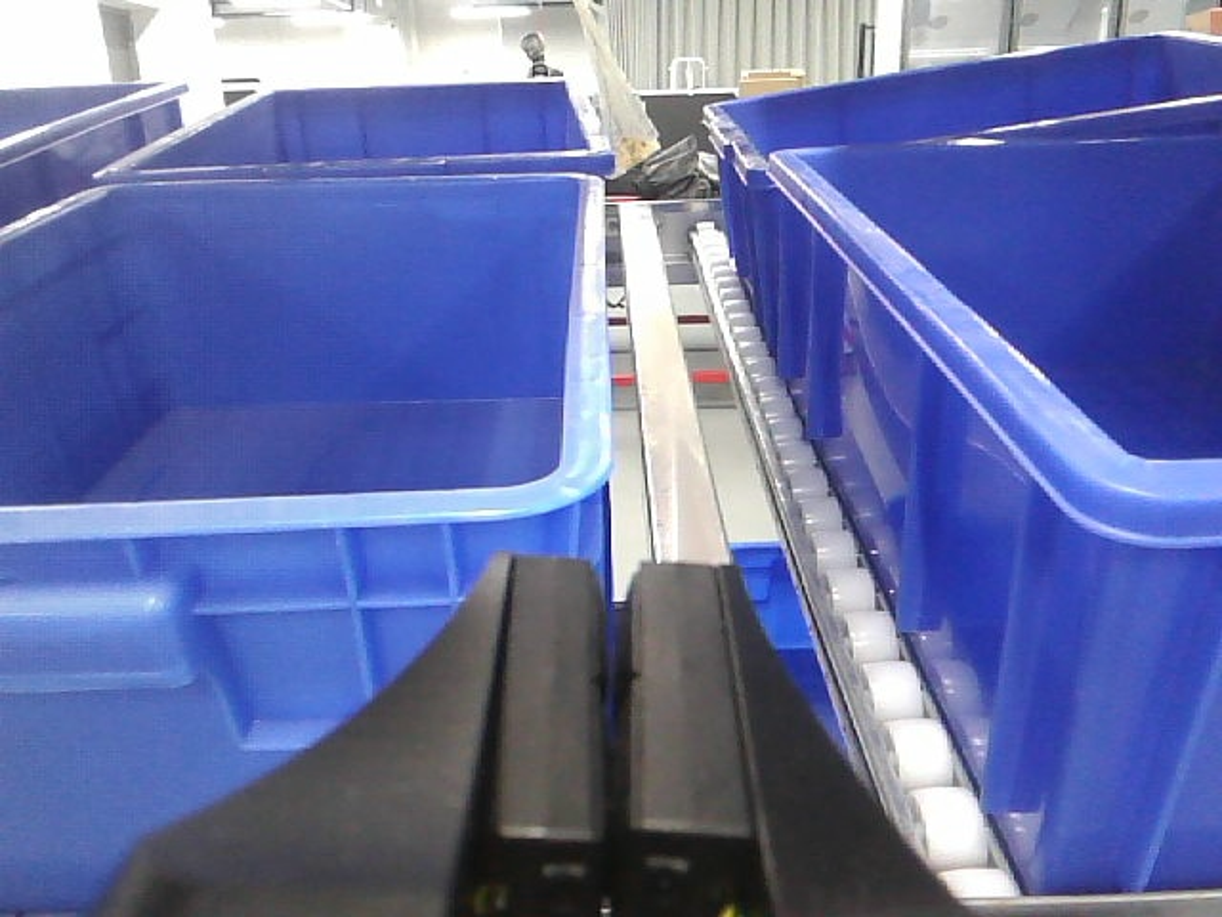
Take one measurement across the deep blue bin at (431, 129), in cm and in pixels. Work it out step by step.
True span ≈ 33.6 cm
Edges: (174, 134), (595, 127)
Span in the image = √((595 - 174)² + (134 - 127)²) = 421 px
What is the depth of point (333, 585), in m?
0.239
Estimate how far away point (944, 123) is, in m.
0.941
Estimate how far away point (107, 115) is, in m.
0.868
